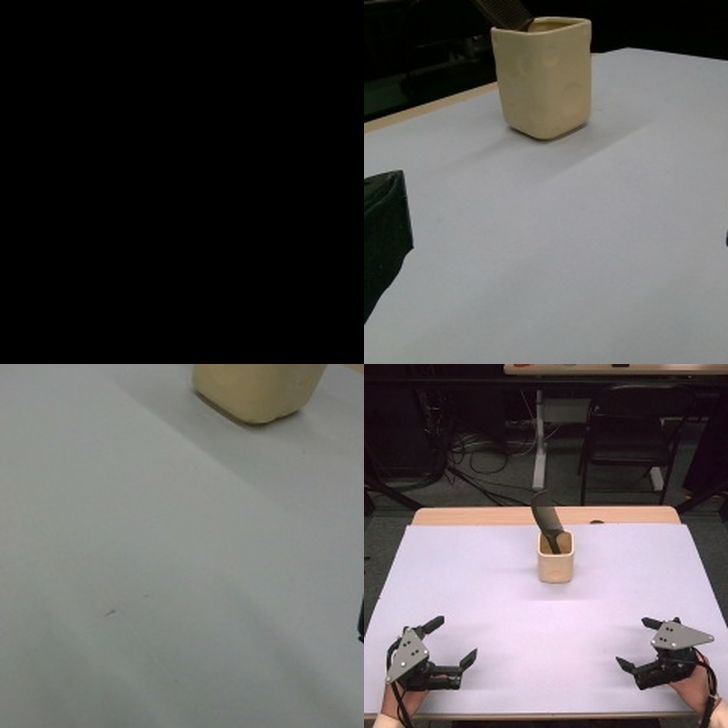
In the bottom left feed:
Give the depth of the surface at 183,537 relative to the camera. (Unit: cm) Roughly 20.9 cm from the viewpoint.
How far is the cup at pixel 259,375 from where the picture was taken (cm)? Roughly 26.3 cm from the viewpoint.
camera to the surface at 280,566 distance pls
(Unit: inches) It's roughly 8.2 in from the lens.
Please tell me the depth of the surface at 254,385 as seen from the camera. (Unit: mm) That's 270 mm.
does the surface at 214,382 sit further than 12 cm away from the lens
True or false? true
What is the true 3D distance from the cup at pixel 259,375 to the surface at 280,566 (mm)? Just about 141 mm.
